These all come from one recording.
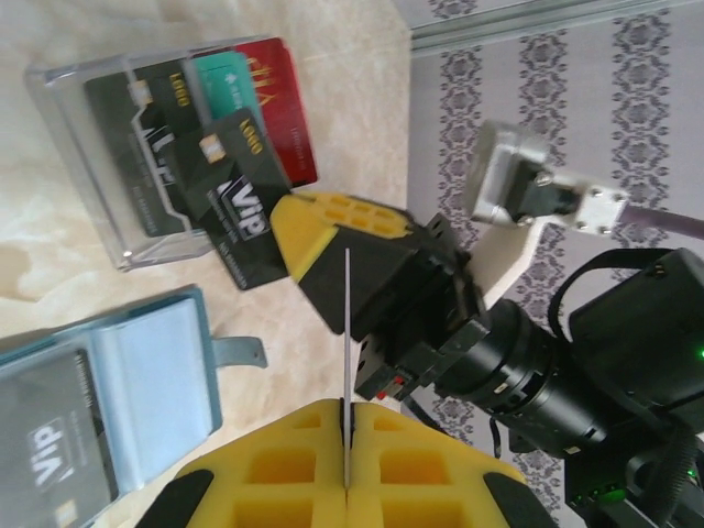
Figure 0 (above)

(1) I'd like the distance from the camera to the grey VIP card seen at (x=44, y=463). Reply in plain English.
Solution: The camera sees the grey VIP card seen at (x=44, y=463) at a depth of 7.7 inches.
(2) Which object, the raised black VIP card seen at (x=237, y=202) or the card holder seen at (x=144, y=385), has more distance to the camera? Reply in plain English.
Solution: Checking the raised black VIP card seen at (x=237, y=202) against the card holder seen at (x=144, y=385), the farther from the camera turns out to be the card holder.
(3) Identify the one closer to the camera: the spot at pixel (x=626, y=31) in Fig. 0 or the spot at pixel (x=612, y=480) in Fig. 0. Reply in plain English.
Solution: From the camera's viewpoint, the closer of the spot at pixel (x=626, y=31) in Fig. 0 and the spot at pixel (x=612, y=480) in Fig. 0 is the spot at pixel (x=612, y=480) in Fig. 0.
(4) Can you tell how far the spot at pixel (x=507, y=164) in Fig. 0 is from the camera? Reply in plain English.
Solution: The camera is separated from the spot at pixel (x=507, y=164) in Fig. 0 by 7.1 inches.
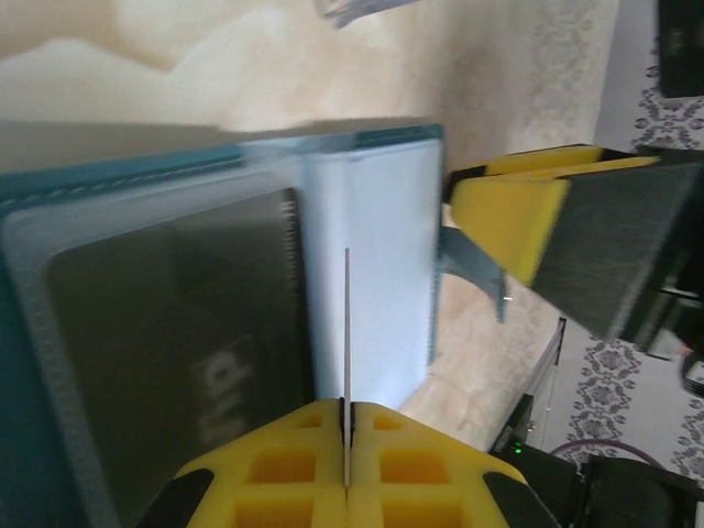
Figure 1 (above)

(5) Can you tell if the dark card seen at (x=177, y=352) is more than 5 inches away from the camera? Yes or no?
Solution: No.
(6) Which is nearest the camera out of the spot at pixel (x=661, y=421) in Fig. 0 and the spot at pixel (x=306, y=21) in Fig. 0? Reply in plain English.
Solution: Out of the spot at pixel (x=661, y=421) in Fig. 0 and the spot at pixel (x=306, y=21) in Fig. 0, closest to the camera is the spot at pixel (x=661, y=421) in Fig. 0.
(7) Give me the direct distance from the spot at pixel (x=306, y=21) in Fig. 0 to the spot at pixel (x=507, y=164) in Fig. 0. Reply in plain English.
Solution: The real-world distance between the spot at pixel (x=306, y=21) in Fig. 0 and the spot at pixel (x=507, y=164) in Fig. 0 is approximately 13.0 inches.
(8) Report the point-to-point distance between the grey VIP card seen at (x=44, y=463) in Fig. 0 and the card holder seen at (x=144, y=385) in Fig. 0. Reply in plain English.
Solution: The segment joining the grey VIP card seen at (x=44, y=463) in Fig. 0 and the card holder seen at (x=144, y=385) in Fig. 0 has a length of 2.4 inches.
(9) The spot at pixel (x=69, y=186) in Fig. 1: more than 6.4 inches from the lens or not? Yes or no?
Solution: No.
